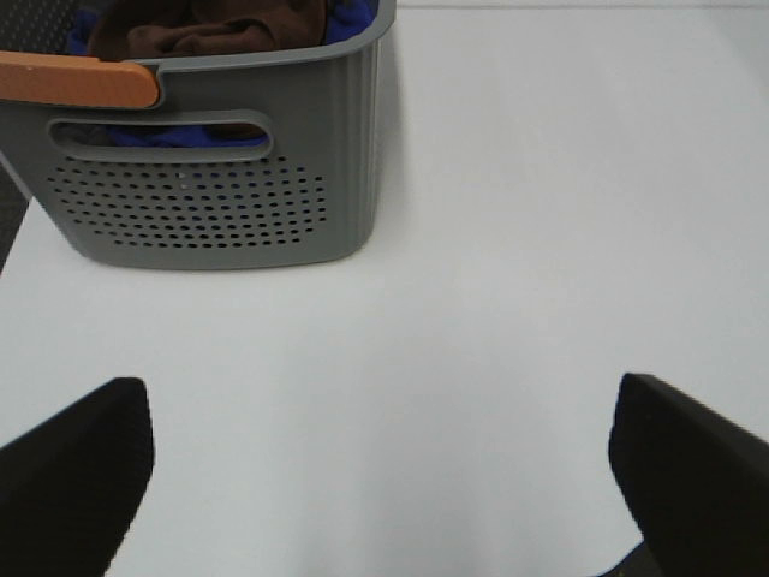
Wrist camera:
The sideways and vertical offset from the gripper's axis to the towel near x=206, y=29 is 119 millimetres to the left and 76 millimetres up.
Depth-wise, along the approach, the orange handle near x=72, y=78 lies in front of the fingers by 201 millimetres.
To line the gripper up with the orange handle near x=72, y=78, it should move 146 millimetres to the left and 53 millimetres up.
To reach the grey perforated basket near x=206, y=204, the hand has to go left.
